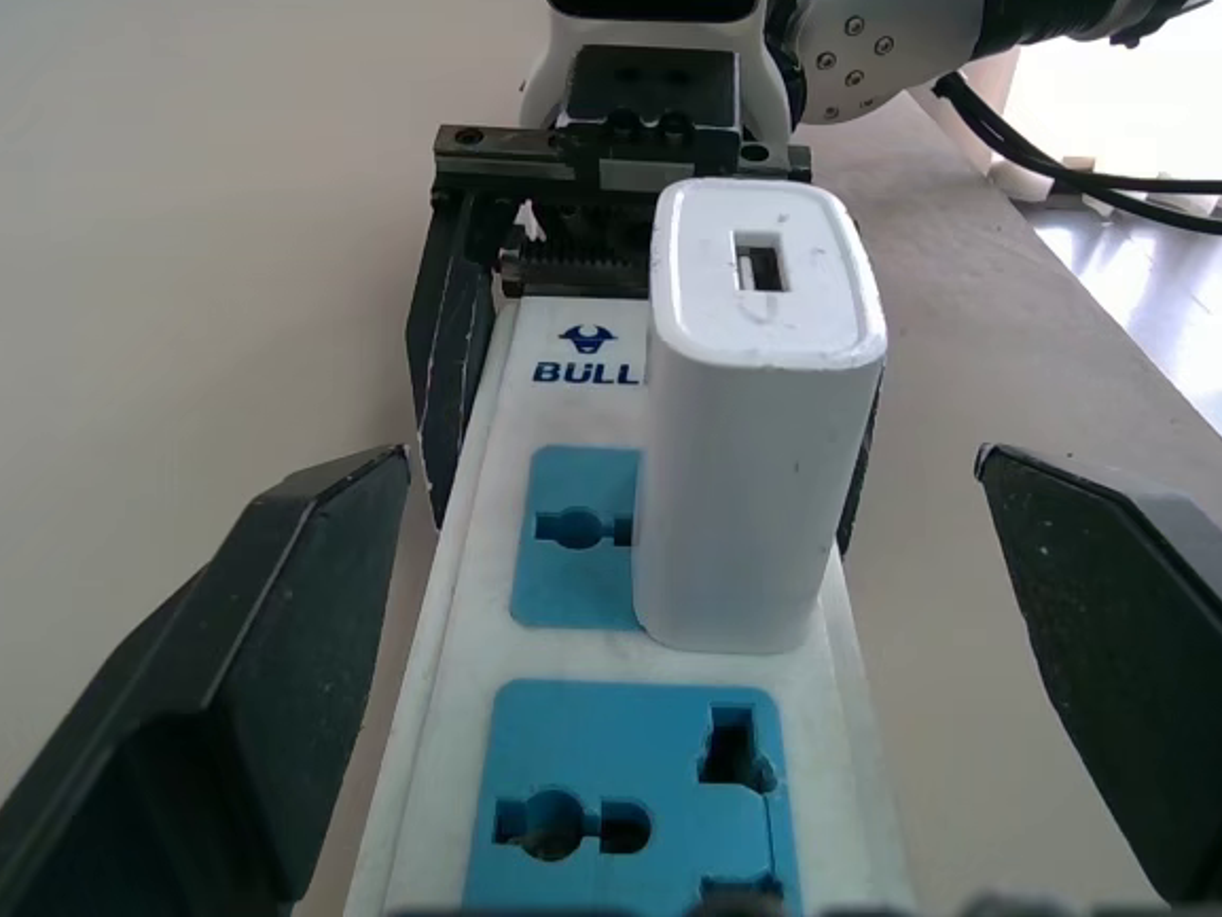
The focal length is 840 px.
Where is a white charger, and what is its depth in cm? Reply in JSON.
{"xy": [752, 430], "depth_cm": 8.6}
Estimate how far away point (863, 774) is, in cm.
9.7
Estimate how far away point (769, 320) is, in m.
0.087
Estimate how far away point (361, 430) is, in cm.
20.2
